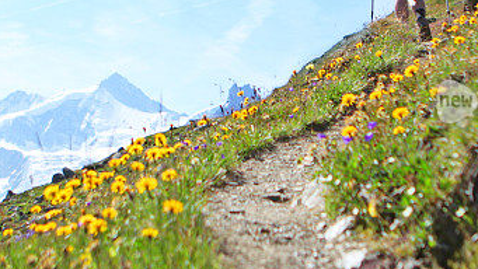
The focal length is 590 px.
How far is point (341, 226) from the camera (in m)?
6.035
